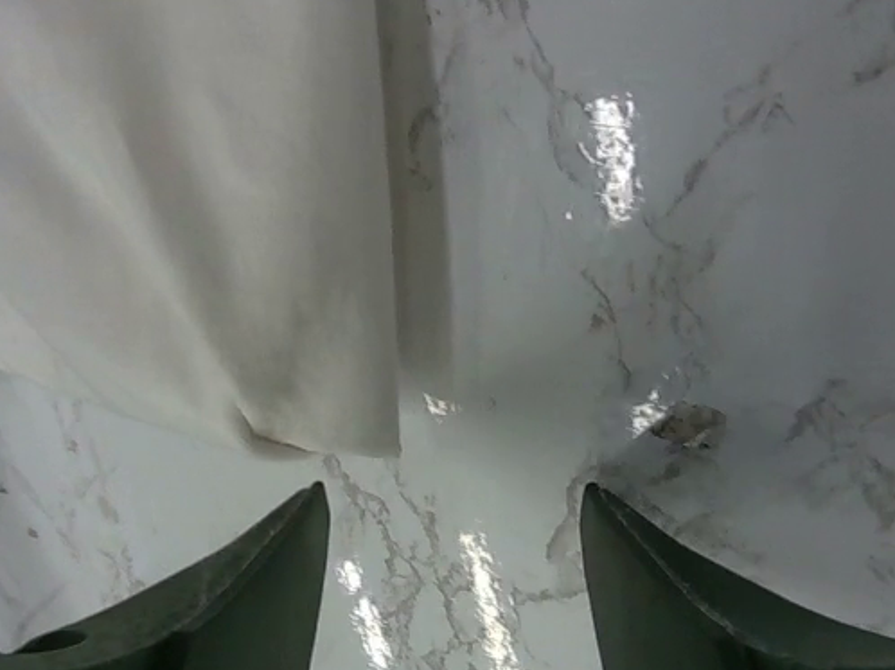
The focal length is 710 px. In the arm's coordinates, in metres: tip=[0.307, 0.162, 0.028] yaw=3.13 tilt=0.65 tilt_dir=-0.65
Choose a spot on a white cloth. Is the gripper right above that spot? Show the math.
White cloth: at (141, 220)
Where the gripper would land: (494, 468)
Offset right in the picture ≈ -0.067 m
Offset up in the picture ≈ 0.055 m
Picture right, in the arm's axes = (cos(yaw), sin(yaw)) = (cos(3.13), sin(3.13)) = (-1.000, 0.012)
Picture up, in the arm's axes = (-sin(yaw), cos(yaw)) = (-0.012, -1.000)
Move = offset right * picture right + offset up * picture up = -0.067 * (-1.000, 0.012) + 0.055 * (-0.012, -1.000) = (0.066, -0.056) m
New position = tip + move = (0.307, 0.162) + (0.066, -0.056) = (0.373, 0.106) m
Distance to move = sqrt(0.066^2 + (-0.056)^2) = 0.087 m
Lined up (within 0.02 m)? 0.087 >= 0.02, so no
